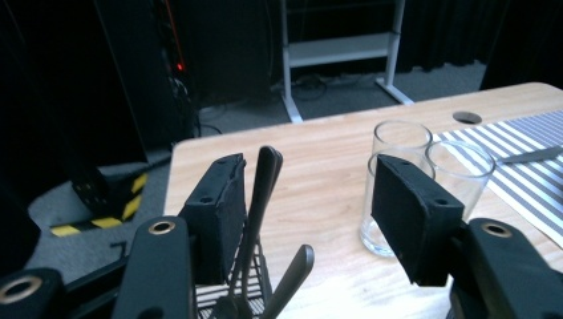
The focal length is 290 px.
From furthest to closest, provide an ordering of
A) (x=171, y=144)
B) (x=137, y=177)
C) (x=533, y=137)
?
(x=171, y=144) → (x=137, y=177) → (x=533, y=137)

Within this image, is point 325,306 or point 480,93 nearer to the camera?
point 325,306

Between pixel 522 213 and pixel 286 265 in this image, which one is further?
pixel 522 213

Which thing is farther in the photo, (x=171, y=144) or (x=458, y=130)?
(x=171, y=144)

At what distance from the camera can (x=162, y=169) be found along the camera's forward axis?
4.891 feet

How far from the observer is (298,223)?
1.222ft

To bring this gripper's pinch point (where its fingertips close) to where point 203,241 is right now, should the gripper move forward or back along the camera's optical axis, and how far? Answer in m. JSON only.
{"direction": "back", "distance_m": 0.040}

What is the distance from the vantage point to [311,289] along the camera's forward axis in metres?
0.30

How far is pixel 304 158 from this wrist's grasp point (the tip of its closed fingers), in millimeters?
364

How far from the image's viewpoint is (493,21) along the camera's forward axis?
86.92 inches

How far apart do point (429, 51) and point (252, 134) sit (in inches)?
87.09

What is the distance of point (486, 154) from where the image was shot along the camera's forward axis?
28.8cm

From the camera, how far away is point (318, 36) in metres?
1.98

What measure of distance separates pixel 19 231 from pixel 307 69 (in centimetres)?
194.4

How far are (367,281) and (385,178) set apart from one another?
0.25 m

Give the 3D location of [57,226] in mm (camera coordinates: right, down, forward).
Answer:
(-933, 273, 1187)

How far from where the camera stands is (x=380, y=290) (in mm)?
298

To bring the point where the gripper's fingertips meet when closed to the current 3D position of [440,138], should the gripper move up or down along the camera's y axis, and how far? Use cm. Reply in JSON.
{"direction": "up", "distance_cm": 4.5}

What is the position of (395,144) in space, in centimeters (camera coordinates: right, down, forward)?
(13.1, -1.9, 33.5)

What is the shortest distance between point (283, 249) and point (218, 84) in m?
1.72

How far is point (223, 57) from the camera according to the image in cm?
174.6

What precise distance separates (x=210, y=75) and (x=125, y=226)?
109.9 cm

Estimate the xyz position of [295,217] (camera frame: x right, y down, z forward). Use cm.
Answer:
(1.7, 7.5, 38.2)

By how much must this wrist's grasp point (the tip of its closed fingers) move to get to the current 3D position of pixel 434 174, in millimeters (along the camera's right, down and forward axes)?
(134, 6, 157)

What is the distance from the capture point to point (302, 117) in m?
1.84

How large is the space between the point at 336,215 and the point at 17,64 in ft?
3.77

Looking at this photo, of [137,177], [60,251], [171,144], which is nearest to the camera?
[60,251]
